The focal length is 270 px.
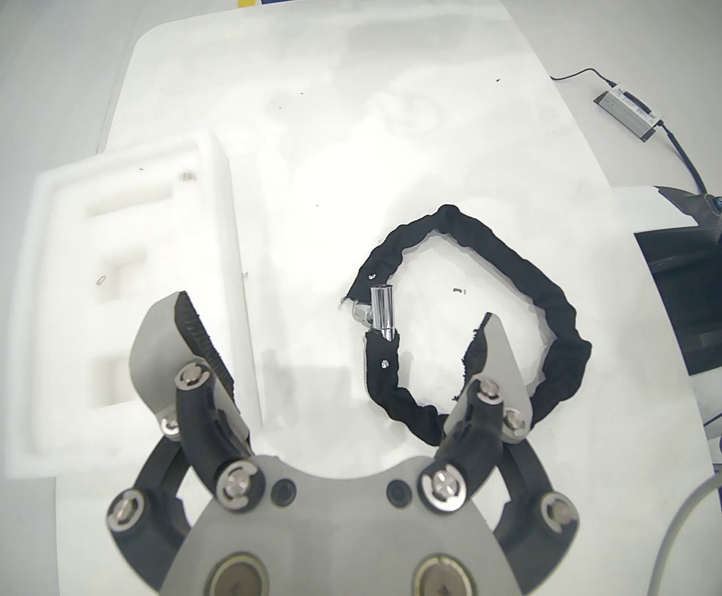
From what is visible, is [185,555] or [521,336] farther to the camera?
[521,336]

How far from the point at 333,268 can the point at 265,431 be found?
0.16 metres

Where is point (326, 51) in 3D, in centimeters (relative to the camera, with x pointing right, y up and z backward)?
(-2.7, 35.6, -36.4)

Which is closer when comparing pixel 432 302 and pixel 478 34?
pixel 432 302

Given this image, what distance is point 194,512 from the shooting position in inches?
7.84

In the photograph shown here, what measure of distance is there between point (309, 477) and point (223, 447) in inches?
0.99

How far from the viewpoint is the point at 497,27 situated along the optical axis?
375 millimetres

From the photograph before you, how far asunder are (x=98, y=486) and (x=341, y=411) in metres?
0.20

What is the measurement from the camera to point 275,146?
31.5cm

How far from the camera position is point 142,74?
0.36 meters

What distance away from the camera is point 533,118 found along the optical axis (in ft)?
1.04

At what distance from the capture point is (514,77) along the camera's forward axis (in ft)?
1.12

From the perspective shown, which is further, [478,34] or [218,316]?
[478,34]

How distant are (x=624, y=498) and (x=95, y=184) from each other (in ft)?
1.89

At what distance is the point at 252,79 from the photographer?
353mm

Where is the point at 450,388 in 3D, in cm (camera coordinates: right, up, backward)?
(9.0, -7.3, -23.0)

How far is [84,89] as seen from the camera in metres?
0.37

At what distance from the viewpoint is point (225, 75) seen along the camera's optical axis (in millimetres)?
357

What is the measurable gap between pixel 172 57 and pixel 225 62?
3.65 inches

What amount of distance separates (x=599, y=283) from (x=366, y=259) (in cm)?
23.0

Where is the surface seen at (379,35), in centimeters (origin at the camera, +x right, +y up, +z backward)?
(5.0, 39.2, -37.3)

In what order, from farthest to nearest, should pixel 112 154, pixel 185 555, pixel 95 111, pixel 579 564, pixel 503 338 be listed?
pixel 95 111 → pixel 112 154 → pixel 579 564 → pixel 503 338 → pixel 185 555

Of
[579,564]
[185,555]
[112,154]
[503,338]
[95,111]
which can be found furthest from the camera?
[95,111]
